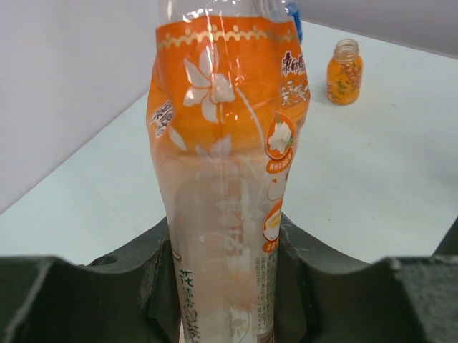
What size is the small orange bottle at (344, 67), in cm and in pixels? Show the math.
True size ≈ 11.8 cm
Opposite edges: (340, 104), (348, 38)
Size in the image = √((348 - 340)² + (104 - 38)²) = 66 px
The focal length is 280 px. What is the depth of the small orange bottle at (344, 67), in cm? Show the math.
Depth = focal length × true size / size in the image = 280 × 11.8 / 66 = 50.1 cm
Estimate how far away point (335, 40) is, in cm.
66.7
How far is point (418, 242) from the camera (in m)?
0.394
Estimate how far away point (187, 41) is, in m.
0.072
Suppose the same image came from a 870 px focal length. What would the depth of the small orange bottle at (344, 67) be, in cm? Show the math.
Depth = focal length × true size / size in the image = 870 × 11.8 / 66 = 155.5 cm
